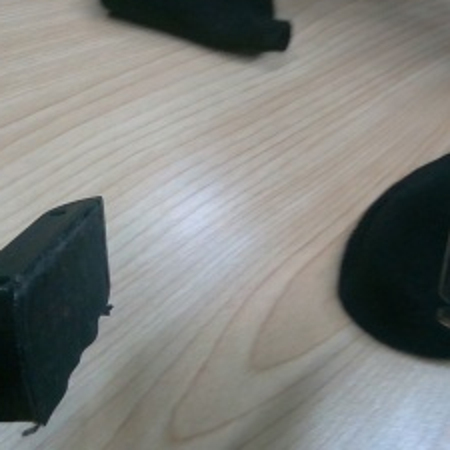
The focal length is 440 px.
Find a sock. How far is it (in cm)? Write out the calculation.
Pixel: (211, 5)
Endpoints: (111, 12), (273, 12)
Size in pixels = 273 - 111 = 162 px
Real size ≈ 8.0 cm
Depth = focal length · real size / size in pixels = 440 · 8.0 / 162 = 21.7 cm
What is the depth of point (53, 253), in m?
0.073
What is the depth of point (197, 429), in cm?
10.9
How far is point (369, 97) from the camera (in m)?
0.211
